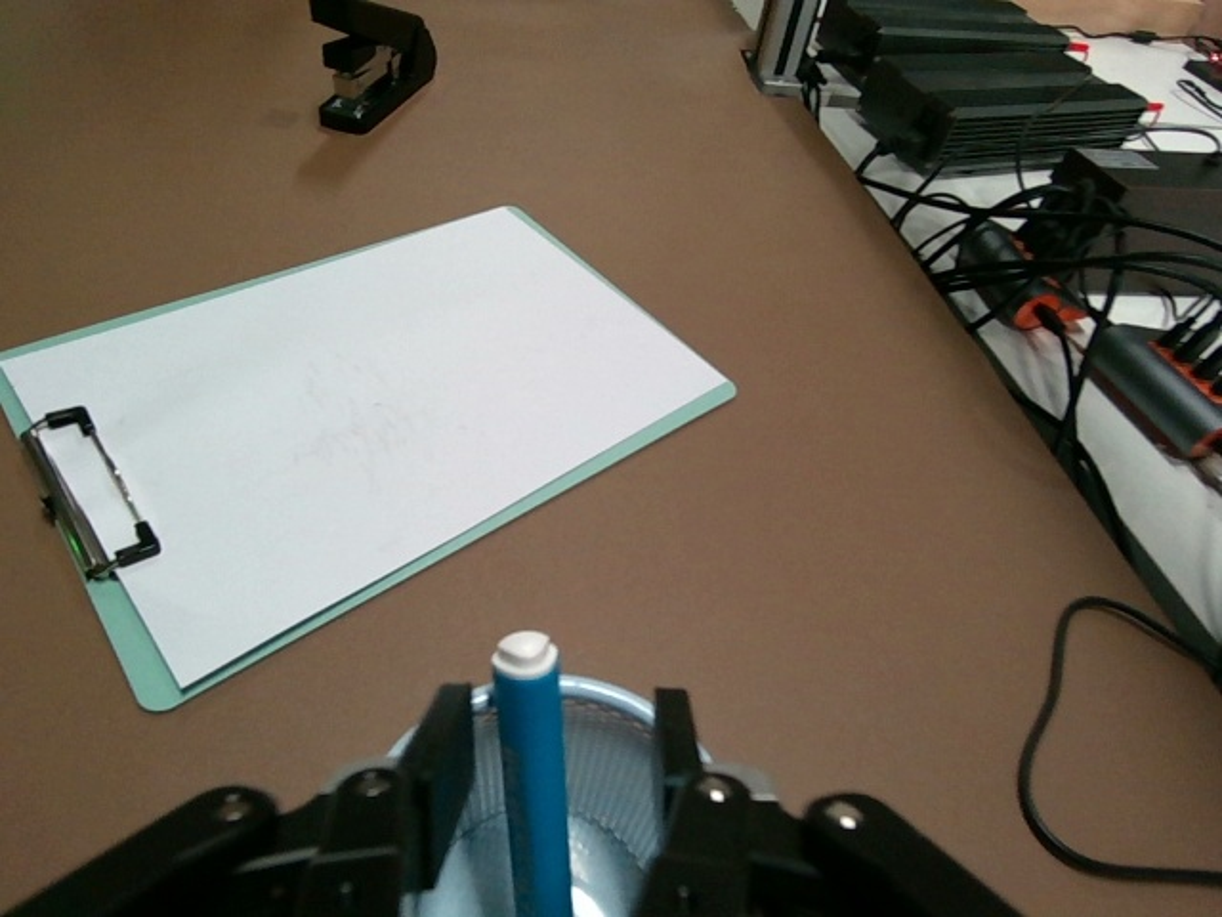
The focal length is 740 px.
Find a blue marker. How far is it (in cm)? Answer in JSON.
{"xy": [527, 658], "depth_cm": 15.1}
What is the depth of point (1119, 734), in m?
0.303
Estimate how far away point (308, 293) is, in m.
0.416
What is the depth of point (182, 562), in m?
0.293
